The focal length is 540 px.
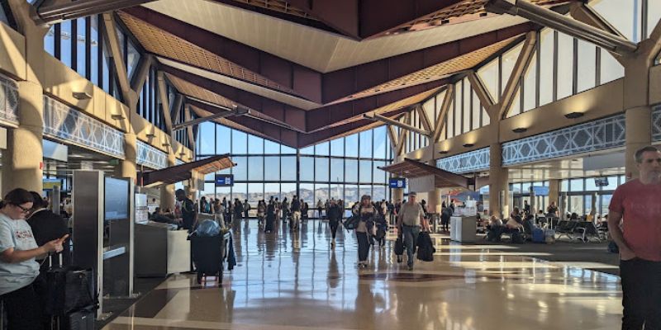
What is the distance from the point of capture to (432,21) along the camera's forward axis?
12.5 meters

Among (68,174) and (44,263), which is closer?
(44,263)

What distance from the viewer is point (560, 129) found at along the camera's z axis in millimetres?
18438

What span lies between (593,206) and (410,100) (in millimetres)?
11038

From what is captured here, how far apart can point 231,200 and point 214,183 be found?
6.19 feet

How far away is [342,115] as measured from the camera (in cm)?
2616

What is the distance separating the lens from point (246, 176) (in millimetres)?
39844

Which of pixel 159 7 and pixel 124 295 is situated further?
pixel 159 7

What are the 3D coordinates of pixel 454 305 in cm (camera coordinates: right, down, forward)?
(160, 181, 694)

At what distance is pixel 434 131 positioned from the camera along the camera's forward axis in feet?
105

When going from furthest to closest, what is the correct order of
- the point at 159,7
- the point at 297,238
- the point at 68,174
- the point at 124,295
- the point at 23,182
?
the point at 68,174 → the point at 297,238 → the point at 159,7 → the point at 23,182 → the point at 124,295

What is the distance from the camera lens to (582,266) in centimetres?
1139

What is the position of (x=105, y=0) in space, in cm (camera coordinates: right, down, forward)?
(-404, -296, 970)

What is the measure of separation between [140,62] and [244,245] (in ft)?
34.0

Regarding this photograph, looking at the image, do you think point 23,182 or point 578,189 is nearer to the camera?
point 23,182

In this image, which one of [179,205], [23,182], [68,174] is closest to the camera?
[23,182]

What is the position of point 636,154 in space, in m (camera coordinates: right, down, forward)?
(2.09, -0.07, 3.69)

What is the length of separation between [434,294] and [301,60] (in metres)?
11.8

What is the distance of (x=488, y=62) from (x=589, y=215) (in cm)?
802

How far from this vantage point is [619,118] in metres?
15.2

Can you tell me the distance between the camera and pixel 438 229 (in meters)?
26.1

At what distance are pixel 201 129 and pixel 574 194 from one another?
25.7 meters

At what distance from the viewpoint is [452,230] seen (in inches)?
746
